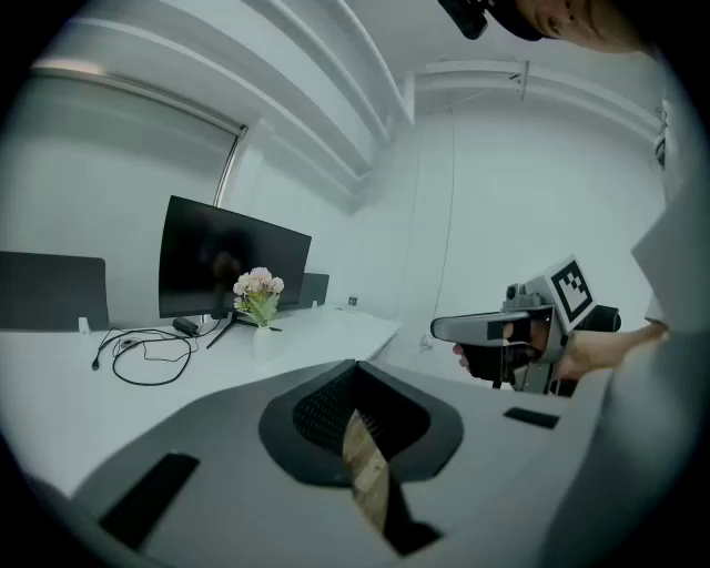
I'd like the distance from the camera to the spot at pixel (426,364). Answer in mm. Around 1155 millimeters.
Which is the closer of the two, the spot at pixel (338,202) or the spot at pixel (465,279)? Should be the spot at pixel (465,279).
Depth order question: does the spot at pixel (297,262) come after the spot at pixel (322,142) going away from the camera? No
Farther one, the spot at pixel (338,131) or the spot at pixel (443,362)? the spot at pixel (443,362)
